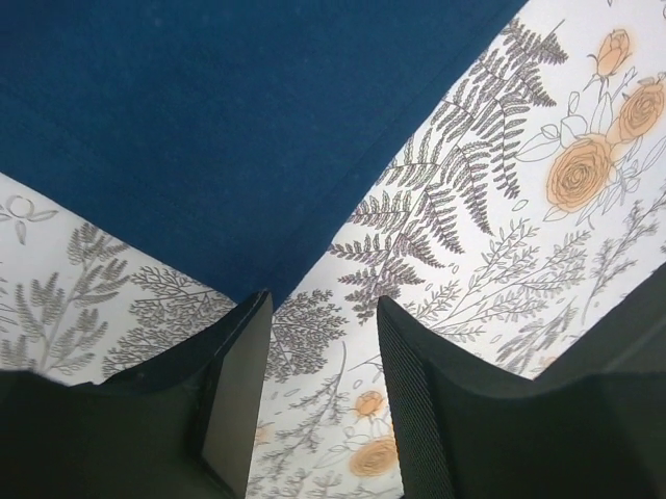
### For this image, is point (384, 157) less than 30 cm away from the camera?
yep

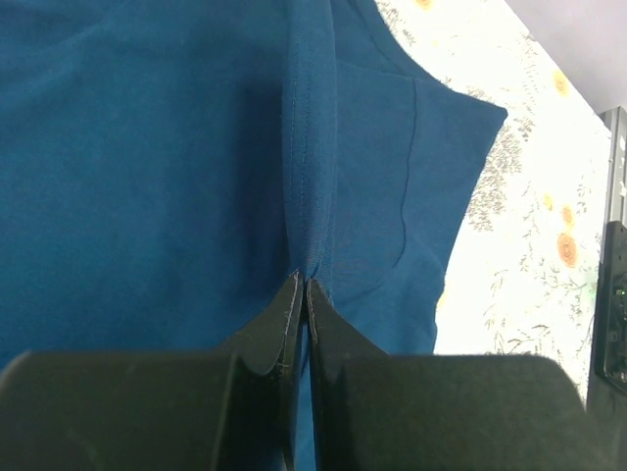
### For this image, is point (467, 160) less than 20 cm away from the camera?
nope

